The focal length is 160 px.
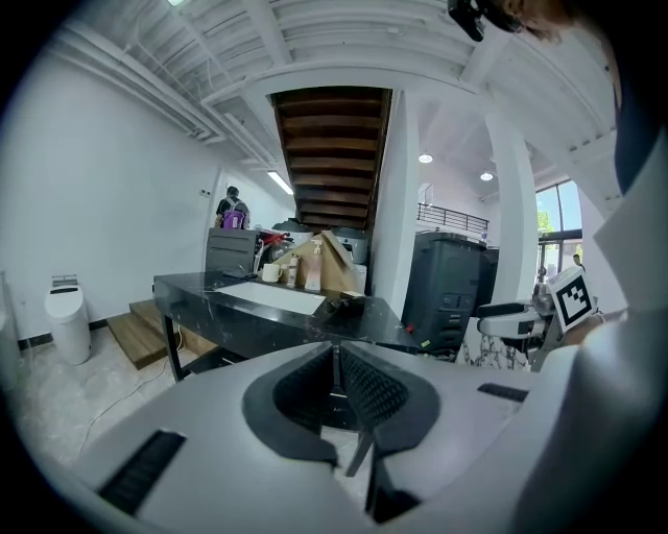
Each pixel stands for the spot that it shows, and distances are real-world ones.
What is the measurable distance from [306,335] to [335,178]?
2264 millimetres

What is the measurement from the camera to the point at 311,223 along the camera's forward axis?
2847 millimetres

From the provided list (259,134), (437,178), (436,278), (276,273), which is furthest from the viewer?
(437,178)

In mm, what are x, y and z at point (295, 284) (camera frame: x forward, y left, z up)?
(852, 213, -94)

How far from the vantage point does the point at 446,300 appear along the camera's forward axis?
3.262 ft

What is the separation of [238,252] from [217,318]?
2.572 feet

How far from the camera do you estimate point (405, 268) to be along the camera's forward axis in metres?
1.00

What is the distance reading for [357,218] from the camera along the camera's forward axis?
267.0 centimetres

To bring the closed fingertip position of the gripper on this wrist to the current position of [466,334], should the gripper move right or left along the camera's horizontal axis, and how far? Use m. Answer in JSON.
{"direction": "right", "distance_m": 0.805}

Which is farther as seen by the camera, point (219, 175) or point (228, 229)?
point (219, 175)

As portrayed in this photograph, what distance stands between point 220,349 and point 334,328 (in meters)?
0.89

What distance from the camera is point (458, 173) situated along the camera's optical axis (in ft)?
14.09

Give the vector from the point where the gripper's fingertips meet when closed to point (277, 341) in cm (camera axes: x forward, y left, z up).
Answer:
(26.5, 15.7, -14.1)

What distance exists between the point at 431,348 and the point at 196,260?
122.93 inches

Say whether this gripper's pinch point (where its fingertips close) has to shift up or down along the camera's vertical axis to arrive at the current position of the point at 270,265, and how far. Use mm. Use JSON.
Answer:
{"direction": "up", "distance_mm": 63}

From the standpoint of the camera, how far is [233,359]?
0.77 metres

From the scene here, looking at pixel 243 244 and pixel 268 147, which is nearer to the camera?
pixel 243 244

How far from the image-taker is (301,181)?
2166 mm

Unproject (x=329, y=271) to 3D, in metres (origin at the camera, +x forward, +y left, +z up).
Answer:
(0.841, 0.028, -0.024)

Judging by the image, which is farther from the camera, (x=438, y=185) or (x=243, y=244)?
(x=438, y=185)

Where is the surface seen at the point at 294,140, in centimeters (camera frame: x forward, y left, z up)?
(168.9, 51.4, 165.3)

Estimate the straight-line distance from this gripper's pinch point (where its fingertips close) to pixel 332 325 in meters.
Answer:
0.31

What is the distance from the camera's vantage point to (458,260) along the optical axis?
3.241ft

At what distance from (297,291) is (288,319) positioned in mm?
361

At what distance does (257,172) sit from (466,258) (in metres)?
3.97

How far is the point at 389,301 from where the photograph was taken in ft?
3.49

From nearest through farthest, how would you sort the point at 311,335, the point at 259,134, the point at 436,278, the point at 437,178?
1. the point at 311,335
2. the point at 436,278
3. the point at 259,134
4. the point at 437,178
